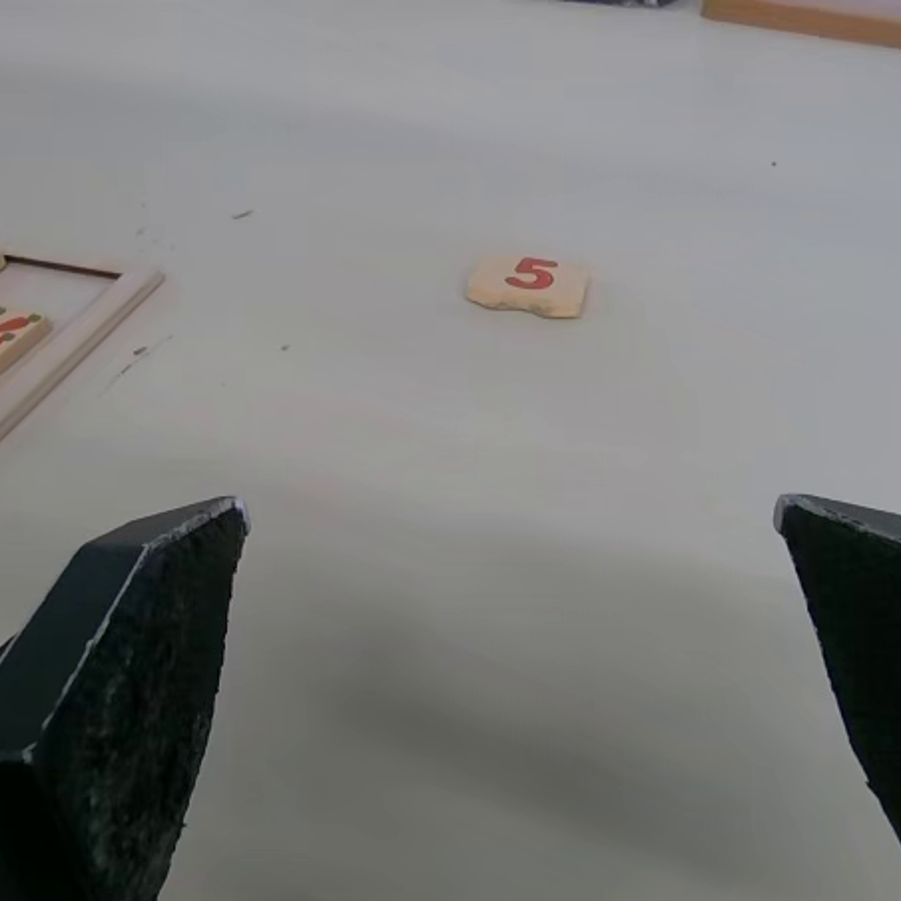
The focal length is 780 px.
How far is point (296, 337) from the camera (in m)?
0.217
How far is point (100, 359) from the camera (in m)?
0.206
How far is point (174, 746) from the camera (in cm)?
7.6
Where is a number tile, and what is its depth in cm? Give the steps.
Position in the image: (549, 288)
Edge pixels: (470, 277), (585, 293)
Span in pixels = √((585 − 470)² + (293 − 277)²) = 116 px
Real span ≈ 3.5 cm
Depth = focal length × real span ÷ span in pixels = 780 × 3.5 ÷ 116 = 23.5 cm
